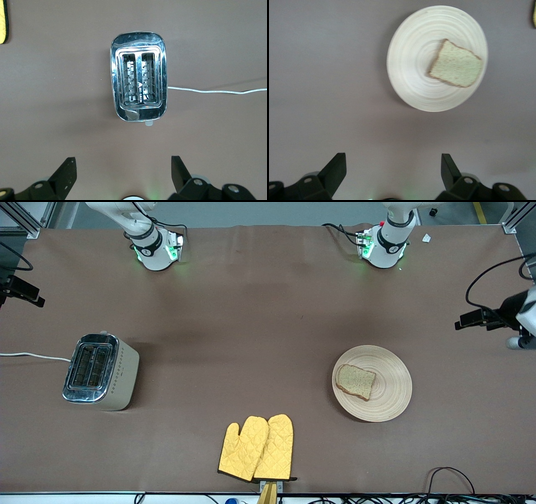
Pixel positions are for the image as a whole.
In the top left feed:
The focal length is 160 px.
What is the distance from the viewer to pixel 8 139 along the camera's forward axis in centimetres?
65.6

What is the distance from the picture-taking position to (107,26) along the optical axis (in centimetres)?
58.9

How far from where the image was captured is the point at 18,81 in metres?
0.613

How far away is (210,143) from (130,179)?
37.7 centimetres

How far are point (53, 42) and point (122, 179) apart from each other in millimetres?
621

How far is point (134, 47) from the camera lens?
1.407ft

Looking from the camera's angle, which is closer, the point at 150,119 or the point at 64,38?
the point at 150,119

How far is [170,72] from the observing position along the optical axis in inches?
24.60

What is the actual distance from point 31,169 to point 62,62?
47.5 cm

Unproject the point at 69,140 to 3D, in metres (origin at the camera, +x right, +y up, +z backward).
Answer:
(-0.267, -0.162, -0.665)

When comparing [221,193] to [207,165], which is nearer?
[221,193]

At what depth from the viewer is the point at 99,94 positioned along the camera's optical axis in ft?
2.076

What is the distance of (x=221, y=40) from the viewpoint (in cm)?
60.7

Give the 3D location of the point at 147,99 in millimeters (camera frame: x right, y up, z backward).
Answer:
(37, 5, -465)

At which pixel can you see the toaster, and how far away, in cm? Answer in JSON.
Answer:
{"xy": [139, 76], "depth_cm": 44.6}

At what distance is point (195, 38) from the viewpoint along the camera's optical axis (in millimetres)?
604

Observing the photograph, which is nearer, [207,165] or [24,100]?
[24,100]

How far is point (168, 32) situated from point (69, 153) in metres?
0.625
